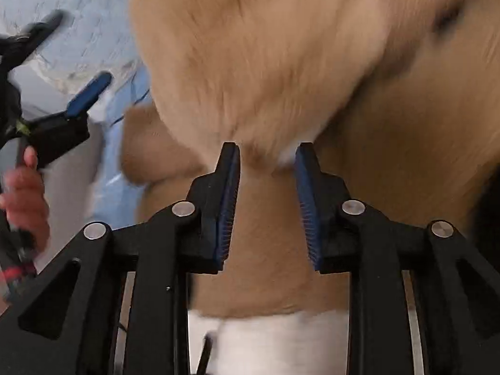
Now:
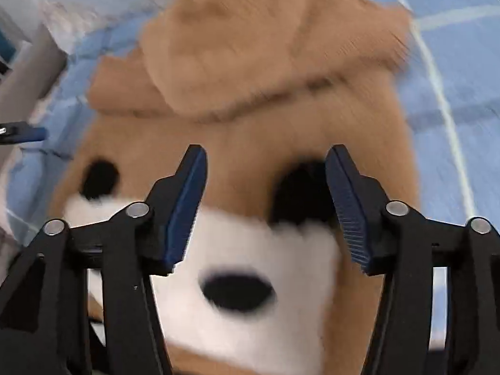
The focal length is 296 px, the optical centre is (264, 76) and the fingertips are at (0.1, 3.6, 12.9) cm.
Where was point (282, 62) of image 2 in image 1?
[370, 7]
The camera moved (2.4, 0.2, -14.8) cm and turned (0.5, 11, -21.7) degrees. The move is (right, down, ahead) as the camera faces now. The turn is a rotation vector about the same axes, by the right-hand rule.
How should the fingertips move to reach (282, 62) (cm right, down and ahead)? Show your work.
In image 1: (370, 7)
Lens distortion: too large to triangulate
Estimated depth ≈ 32.1 cm
Right of the camera = (x - centre x) * depth / focal length = (282 - 264) * 32.1 / 296 = 2.0 cm
Down from the camera = (y - centre y) * depth / focal length = (62 - 76) * 32.1 / 296 = -1.5 cm
From the fingertips = (right, down, depth) - fingertips = (2.0, -1.5, 32.1) - (0.1, 3.6, 12.9) = (1.9, -5.1, 19.2) cm
Between the fingers? no
